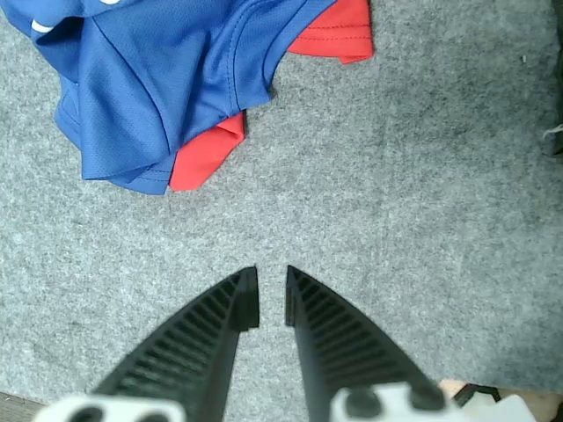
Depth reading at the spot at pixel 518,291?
23.5 cm

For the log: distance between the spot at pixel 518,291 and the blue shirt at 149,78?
24.2 cm

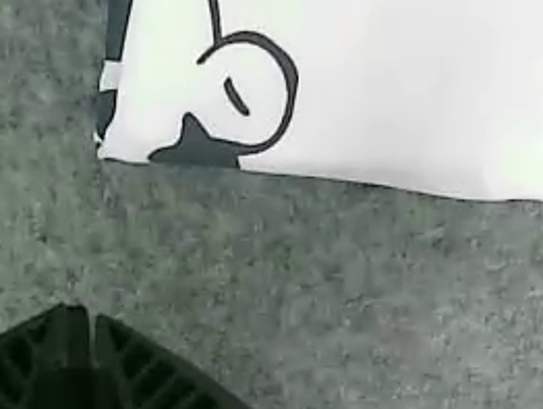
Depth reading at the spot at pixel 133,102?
21.3 cm

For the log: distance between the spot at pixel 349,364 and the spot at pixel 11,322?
9.4 cm

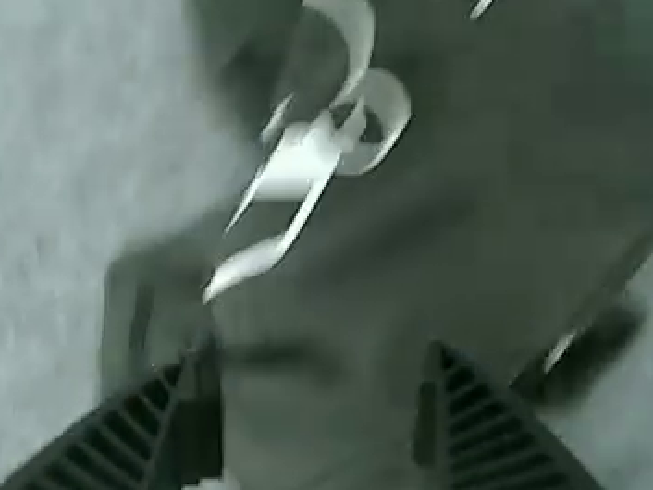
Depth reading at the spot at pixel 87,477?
9.9 cm

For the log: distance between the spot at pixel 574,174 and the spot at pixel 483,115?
3.6 cm

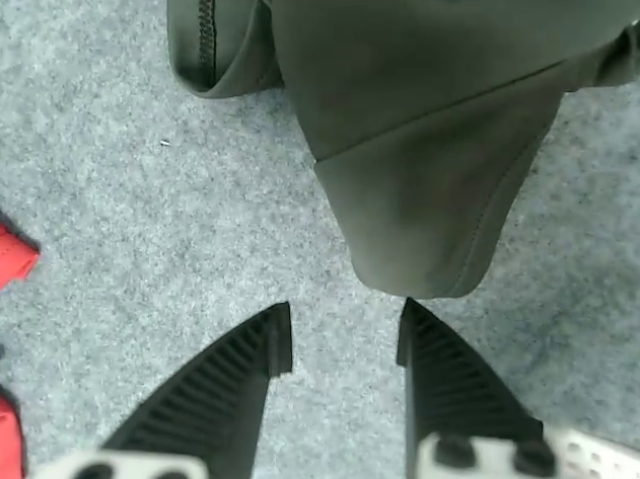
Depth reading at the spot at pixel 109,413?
23.3 cm

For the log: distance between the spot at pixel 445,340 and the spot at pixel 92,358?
18.4 cm

